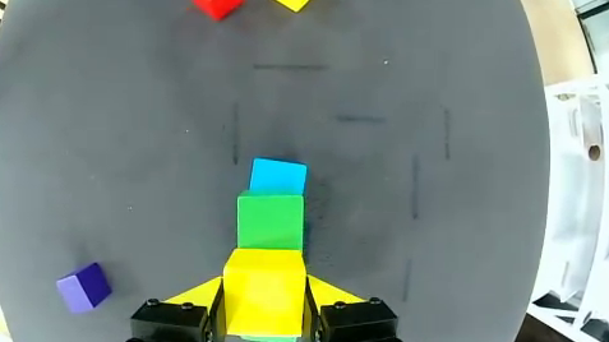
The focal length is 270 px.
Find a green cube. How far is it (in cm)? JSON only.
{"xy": [270, 220], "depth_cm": 12.1}
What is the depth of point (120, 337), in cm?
18.5
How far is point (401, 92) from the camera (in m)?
0.176
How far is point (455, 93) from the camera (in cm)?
17.6
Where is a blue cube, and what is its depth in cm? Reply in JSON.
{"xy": [272, 175], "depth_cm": 14.9}
